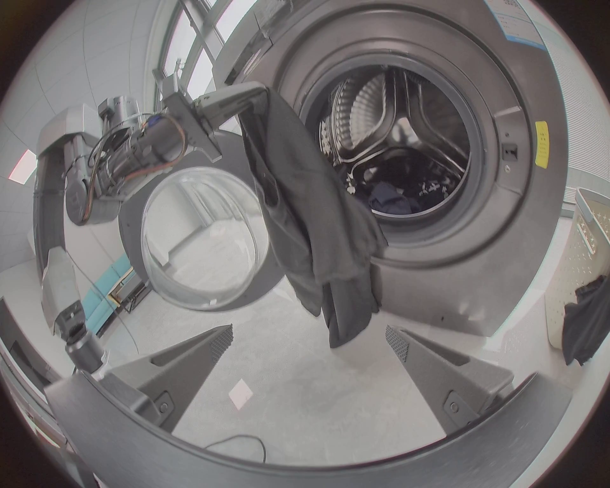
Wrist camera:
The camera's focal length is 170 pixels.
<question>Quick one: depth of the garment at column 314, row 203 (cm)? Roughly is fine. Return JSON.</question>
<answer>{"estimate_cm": 19}</answer>
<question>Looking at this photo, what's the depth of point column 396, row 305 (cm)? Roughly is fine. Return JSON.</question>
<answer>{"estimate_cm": 44}</answer>
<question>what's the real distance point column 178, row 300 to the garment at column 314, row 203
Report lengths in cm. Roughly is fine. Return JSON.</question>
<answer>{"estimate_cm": 41}</answer>
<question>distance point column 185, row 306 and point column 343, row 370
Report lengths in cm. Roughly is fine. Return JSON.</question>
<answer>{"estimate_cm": 46}</answer>
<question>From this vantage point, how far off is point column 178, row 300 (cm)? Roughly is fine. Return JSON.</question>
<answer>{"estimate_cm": 34}</answer>
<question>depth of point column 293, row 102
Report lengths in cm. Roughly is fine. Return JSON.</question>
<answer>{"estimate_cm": 24}</answer>
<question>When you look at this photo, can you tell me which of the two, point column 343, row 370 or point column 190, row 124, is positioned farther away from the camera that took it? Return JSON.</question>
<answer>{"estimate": "point column 343, row 370"}</answer>
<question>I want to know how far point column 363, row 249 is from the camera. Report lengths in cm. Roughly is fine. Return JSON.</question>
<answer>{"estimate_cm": 23}</answer>
